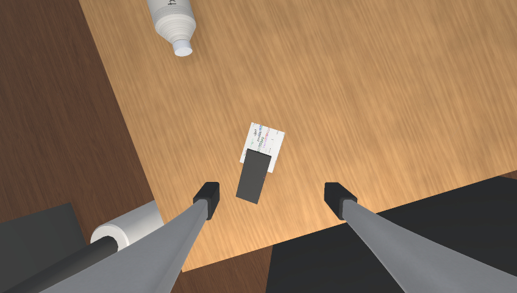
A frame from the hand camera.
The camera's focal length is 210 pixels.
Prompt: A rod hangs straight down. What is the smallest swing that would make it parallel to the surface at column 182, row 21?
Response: 33 deg.

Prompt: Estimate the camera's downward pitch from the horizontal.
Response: 81 deg.

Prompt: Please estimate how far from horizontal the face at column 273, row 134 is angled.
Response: 0 deg.

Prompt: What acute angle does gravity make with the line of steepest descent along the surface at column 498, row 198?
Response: 0 deg.

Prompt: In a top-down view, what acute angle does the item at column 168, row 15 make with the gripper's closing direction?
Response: 73 deg.

